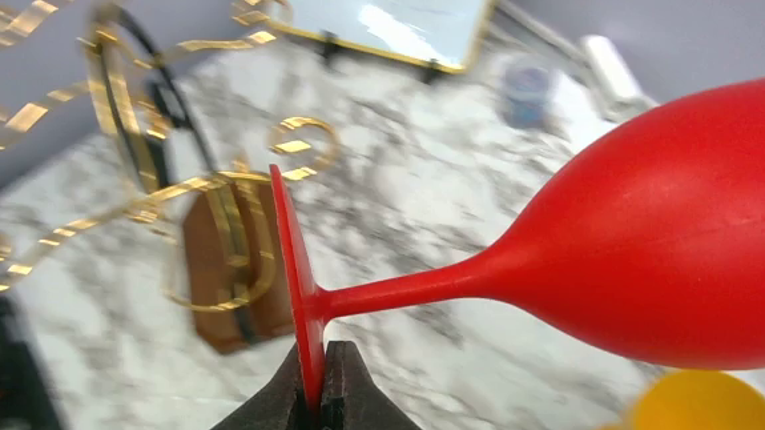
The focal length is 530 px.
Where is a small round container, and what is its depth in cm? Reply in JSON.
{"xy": [527, 79], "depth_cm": 58.4}
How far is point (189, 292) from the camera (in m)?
0.583
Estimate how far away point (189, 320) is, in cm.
58.2
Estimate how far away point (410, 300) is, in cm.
13.7
